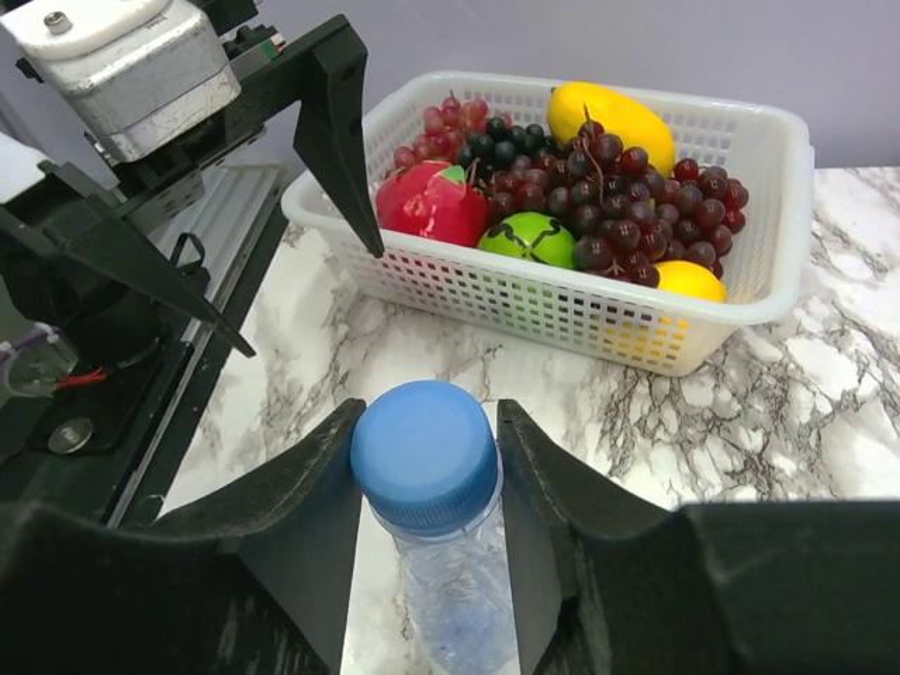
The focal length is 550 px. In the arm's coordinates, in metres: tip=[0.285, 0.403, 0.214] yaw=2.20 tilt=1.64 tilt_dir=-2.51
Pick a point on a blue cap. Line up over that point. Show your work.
Blue cap: pixel (423, 450)
Spot straight below the gripper: (456, 638)
Offset right in the picture: about 0.000 m
Offset up in the picture: about -0.025 m, ignoring height (the point only appears above the landing spot because of the viewpoint)
Picture right, in the arm's axes = (cos(yaw), sin(yaw)) = (cos(2.20), sin(2.20)) = (-0.589, 0.808)
Picture up, in the arm's axes = (-sin(yaw), cos(yaw)) = (-0.808, -0.589)
Move = offset right * picture right + offset up * picture up = 0.000 * (-0.589, 0.808) + (-0.025) * (-0.808, -0.589) = (0.020, 0.015) m
Target = tip + move = (0.285, 0.403) + (0.020, 0.015) = (0.305, 0.418) m
Distance to move = sqrt(0.020^2 + 0.015^2) = 0.025 m
Lined up already (within 0.02 m)? 0.025 >= 0.02, so no
